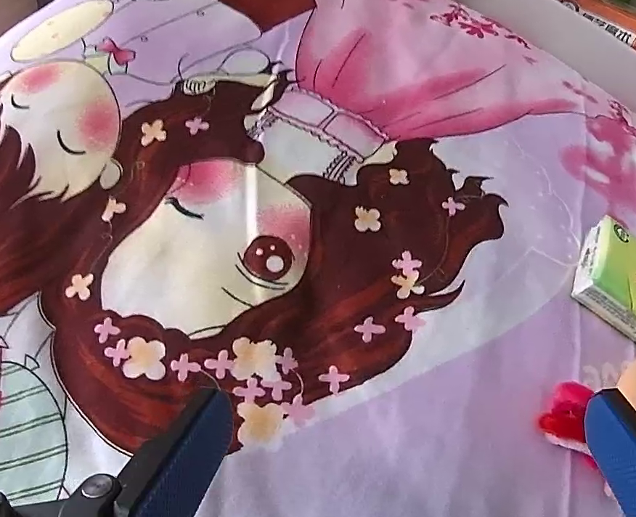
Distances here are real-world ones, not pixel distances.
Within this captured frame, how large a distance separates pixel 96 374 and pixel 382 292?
0.372 feet

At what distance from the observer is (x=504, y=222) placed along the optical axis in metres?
0.198

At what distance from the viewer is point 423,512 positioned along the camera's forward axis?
130 mm

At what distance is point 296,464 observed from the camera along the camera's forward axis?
136 millimetres

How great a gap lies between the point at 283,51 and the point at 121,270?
15.3 centimetres

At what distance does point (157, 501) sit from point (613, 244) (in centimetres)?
20.4

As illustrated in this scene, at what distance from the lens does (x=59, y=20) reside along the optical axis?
21.3 cm

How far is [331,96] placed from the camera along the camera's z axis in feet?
0.743

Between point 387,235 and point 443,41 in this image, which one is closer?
point 387,235

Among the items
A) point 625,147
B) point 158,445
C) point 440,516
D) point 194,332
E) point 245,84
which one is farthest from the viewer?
point 625,147

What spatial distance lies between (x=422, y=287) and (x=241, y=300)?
0.072 m

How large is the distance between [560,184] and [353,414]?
0.571ft

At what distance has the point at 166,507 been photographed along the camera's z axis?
0.077m

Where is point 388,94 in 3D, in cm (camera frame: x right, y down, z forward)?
(3.7, -9.2, 23.6)

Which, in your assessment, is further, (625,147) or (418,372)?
(625,147)

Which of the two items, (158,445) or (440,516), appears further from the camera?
(440,516)

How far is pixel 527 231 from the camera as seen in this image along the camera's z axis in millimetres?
199

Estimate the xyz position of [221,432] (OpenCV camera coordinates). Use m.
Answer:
(-0.026, 0.044, 0.108)

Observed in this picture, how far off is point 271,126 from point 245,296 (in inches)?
3.46

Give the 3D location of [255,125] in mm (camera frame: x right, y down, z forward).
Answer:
(-32, -63, 207)

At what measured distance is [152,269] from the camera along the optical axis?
166mm

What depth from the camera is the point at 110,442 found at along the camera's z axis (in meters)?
0.132

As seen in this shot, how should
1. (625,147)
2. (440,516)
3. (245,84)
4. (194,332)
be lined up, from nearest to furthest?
(440,516), (194,332), (245,84), (625,147)
